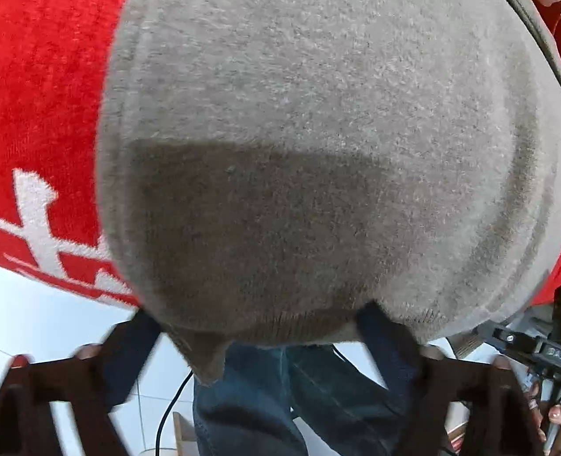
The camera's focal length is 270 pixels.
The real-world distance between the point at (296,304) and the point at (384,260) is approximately 1.4 inches.
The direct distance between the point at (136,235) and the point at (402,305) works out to 4.1 inches.
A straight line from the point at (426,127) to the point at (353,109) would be 0.9 inches long.
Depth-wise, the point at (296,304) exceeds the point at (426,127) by 1.1 inches.
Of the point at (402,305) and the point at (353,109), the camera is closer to the point at (353,109).
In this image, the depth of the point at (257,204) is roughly 2.9 inches.
